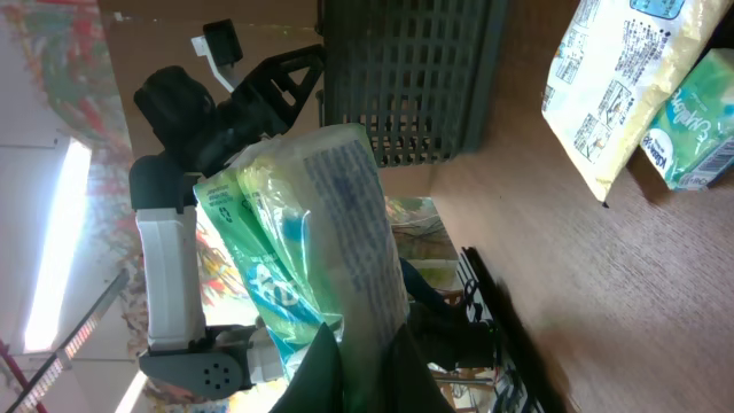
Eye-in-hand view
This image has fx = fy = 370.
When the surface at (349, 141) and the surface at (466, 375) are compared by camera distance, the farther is the surface at (466, 375).
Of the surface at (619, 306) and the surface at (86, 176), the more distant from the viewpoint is the surface at (86, 176).
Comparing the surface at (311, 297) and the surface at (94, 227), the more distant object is the surface at (94, 227).
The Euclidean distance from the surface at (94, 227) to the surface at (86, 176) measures 0.38 m.
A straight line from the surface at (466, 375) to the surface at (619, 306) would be 0.27 m long.
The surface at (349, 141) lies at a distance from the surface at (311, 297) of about 0.04 m.
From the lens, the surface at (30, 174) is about 2.25 m away.
